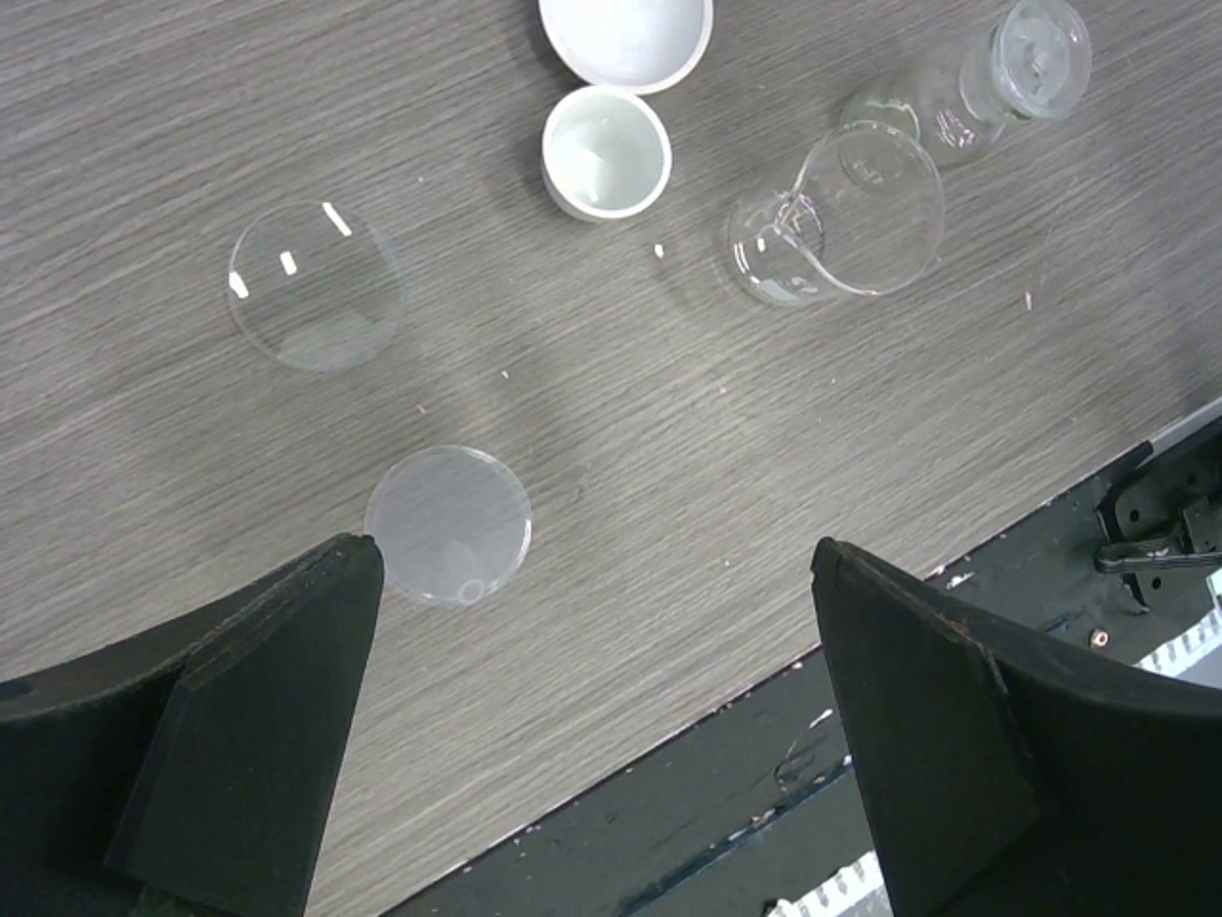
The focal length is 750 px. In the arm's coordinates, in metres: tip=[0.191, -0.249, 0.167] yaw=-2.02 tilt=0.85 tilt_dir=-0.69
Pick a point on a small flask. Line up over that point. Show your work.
Small flask: pixel (1024, 71)
Going straight down, the gripper lands at: (498, 486)
Gap right in the image ≈ 0.159 m
Gap up in the image ≈ 0.139 m
Image right, in the arm's axes = (cos(yaw), sin(yaw)) = (cos(-2.02), sin(-2.02)) = (-0.434, -0.901)
Image up, in the arm's axes = (-sin(yaw), cos(yaw)) = (0.901, -0.434)
Move = gap right × image right + gap up × image up = 0.159 × (-0.434, -0.901) + 0.139 × (0.901, -0.434) = (0.056, -0.204) m
Goal = tip + move = (0.191, -0.249) + (0.056, -0.204) = (0.247, -0.453) m
Length of the move = √(0.056² + (-0.204)²) = 0.212 m
Already lined up (within 0.02 m)? 0.212 ≥ 0.02, so no
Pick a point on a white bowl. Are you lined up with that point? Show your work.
White bowl: pixel (638, 46)
Going straight down, the gripper lands at: (498, 486)
Gap right in the image ≈ 0.052 m
Gap up in the image ≈ 0.167 m
Image right, in the arm's axes = (cos(yaw), sin(yaw)) = (cos(-2.02), sin(-2.02)) = (-0.434, -0.901)
Image up, in the arm's axes = (-sin(yaw), cos(yaw)) = (0.901, -0.434)
Move = gap right × image right + gap up × image up = 0.052 × (-0.434, -0.901) + 0.167 × (0.901, -0.434) = (0.128, -0.119) m
Goal = tip + move = (0.191, -0.249) + (0.128, -0.119) = (0.319, -0.368) m
Length of the move = √(0.128² + (-0.119)²) = 0.175 m
Lined up (within 0.02 m)? 0.175 ≥ 0.02, so no
